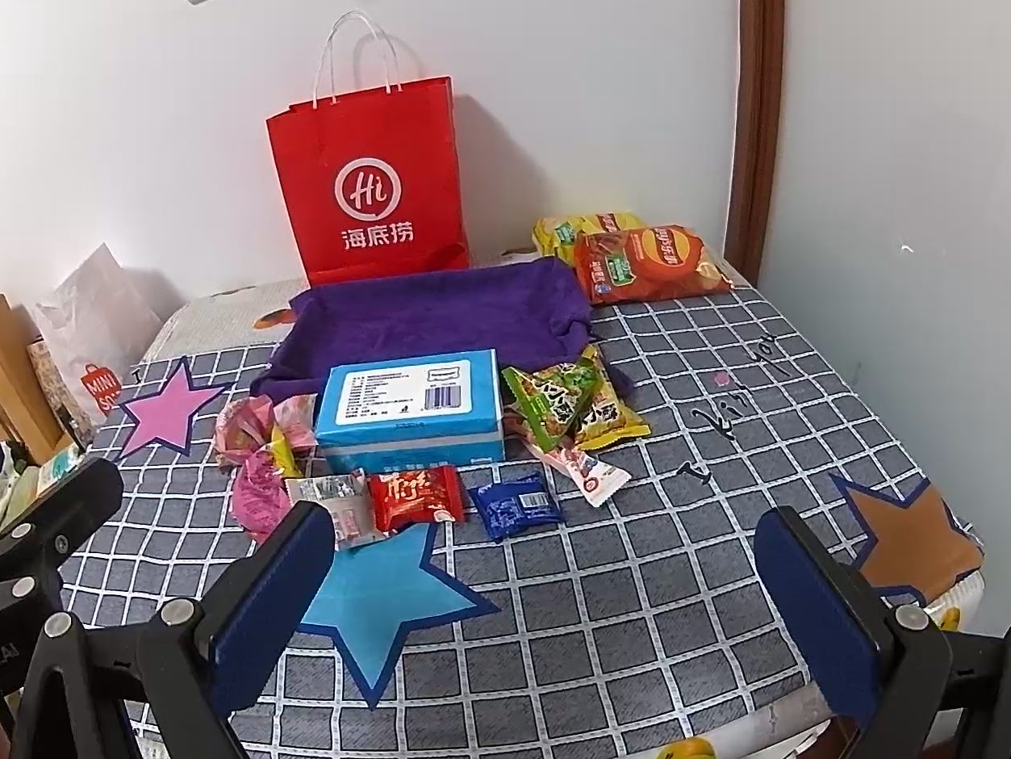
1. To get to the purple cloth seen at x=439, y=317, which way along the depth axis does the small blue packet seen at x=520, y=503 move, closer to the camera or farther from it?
Farther.
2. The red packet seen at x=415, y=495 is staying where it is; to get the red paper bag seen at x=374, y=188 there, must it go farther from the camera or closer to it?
Closer.
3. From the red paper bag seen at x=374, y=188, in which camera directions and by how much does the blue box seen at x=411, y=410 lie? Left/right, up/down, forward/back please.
10.1 cm right, 25.3 cm down, 17.1 cm back.
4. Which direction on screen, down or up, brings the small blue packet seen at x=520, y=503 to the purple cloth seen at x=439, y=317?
Up.
